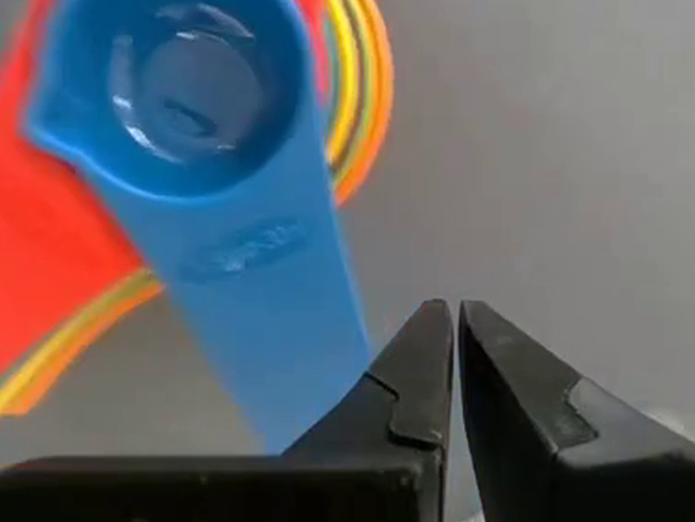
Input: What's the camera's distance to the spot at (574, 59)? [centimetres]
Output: 18.0 cm
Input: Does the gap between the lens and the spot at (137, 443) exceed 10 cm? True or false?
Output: true
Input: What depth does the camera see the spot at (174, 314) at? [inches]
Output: 7.4 in
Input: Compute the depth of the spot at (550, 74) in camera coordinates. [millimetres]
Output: 181 mm
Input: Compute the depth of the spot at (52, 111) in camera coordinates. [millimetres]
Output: 114 mm
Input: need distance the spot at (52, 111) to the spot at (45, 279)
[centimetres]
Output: 3.4 cm
